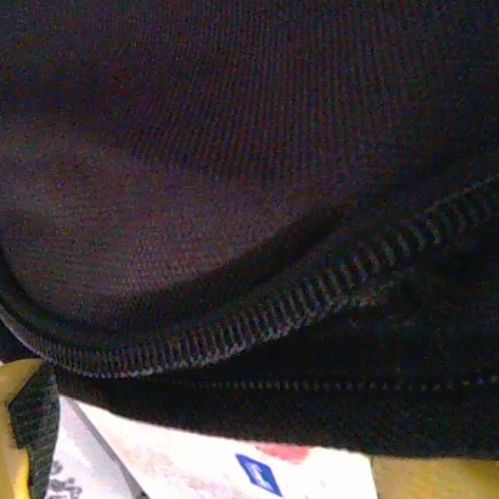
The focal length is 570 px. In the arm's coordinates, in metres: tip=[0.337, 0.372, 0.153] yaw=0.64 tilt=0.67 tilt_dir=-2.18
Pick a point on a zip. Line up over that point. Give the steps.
Zip: pixel (220, 340)
Where the gripper would land: (209, 387)
Error right in the image ~ 0.001 m
Error up in the image ~ 0.011 m
Image right, in the arm's axes = (cos(yaw), sin(yaw)) = (cos(0.64), sin(0.64)) = (0.802, 0.597)
Image up, in the arm's axes = (-sin(yaw), cos(yaw)) = (-0.597, 0.802)
Move = error right * image right + error up * image up = 0.001 * (0.802, 0.597) + 0.011 * (-0.597, 0.802) = (-0.006, 0.009) m
New position = tip + move = (0.337, 0.372) + (-0.006, 0.009) = (0.331, 0.381) m
Distance to move = sqrt((-0.006)**2 + 0.009**2) = 0.011 m
Lined up to begin with (within 0.02 m)? 0.011 < 0.02, so yes
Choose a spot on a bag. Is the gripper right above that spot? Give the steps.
Bag: pixel (273, 116)
Where the gripper would land: (209, 387)
Error right in the image ~ -0.007 m (measured parallel to the ground, though from here the point appears right of the landing spot)
Error up in the image ~ 0.035 m
Image right, in the arm's axes = (cos(yaw), sin(yaw)) = (cos(0.64), sin(0.64)) = (0.802, 0.597)
Image up, in the arm's axes = (-sin(yaw), cos(yaw)) = (-0.597, 0.802)
Move = error right * image right + error up * image up = -0.007 * (0.802, 0.597) + 0.035 * (-0.597, 0.802) = (-0.027, 0.024) m
New position = tip + move = (0.337, 0.372) + (-0.027, 0.024) = (0.310, 0.396) m
Distance to move = sqrt((-0.027)**2 + 0.024**2) = 0.036 m
Lined up (within 0.02 m)? 0.036 >= 0.02, so no
